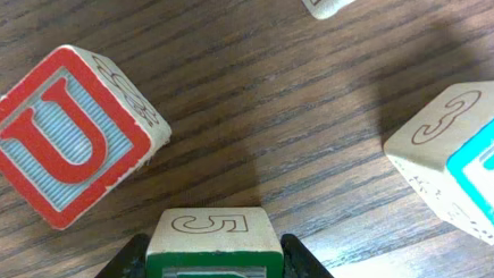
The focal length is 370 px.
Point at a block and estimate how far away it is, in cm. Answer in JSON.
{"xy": [477, 152], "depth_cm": 7.7}
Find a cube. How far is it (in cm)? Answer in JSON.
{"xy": [215, 250], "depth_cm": 7.5}
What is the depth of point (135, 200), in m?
0.11
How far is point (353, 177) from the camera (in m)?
0.11
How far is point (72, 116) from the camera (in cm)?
7.7
